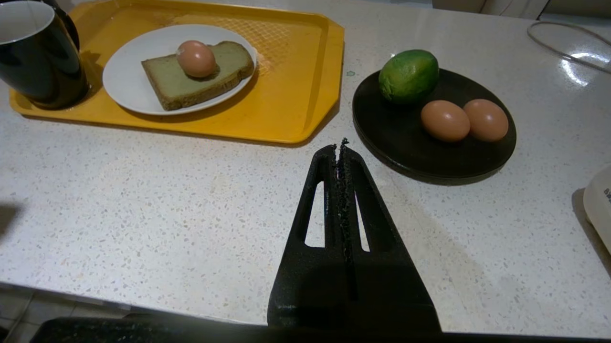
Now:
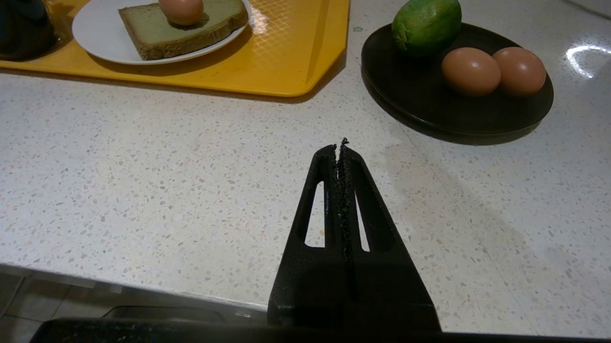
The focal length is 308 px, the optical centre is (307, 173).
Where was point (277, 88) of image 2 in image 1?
[280, 134]
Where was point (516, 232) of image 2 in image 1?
[477, 263]
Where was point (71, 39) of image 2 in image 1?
[101, 87]
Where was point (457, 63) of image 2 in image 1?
[433, 114]
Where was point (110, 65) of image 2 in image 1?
[136, 115]
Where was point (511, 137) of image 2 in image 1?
[479, 178]
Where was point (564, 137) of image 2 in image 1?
[525, 177]
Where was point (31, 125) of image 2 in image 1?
[73, 169]
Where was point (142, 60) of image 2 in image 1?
[164, 110]
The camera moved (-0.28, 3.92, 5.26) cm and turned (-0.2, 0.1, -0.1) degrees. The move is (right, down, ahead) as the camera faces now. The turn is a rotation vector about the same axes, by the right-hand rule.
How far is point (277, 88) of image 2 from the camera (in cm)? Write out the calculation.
Same point in image 1: (280, 134)
Lens distortion: small
Corrected for the turn = (280, 134) rotated by (0.2, -0.1, 0.1) degrees = (280, 133)
Shift in y = 133 - 88 = 45 px
Pixels from centre = 133 - 173 = -40 px
Depth = (focal length · move down - pixels from centre · move ahead) / shift = (308 · 3.92 - (-40) · 5.26) / 45 = (1207.36 - (-210.4)) / 45 = 1417.76 / 45 = 31.5 cm
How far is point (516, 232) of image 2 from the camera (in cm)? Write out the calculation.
Same point in image 1: (477, 263)
Lens distortion: small
Corrected for the turn = (477, 263) rotated by (0.2, -0.1, 0.1) degrees = (476, 262)
Shift in x = 476 - 516 = -40 px
Pixels from centre = 476 - 307 = 169 px
Depth = (focal length · move right - pixels from centre · move ahead) / shift = (308 · (-0.28) - 169 · 5.26) / (-40) = (-86.24 - 888.94) / (-40) = -975.18 / (-40) = 24.4 cm
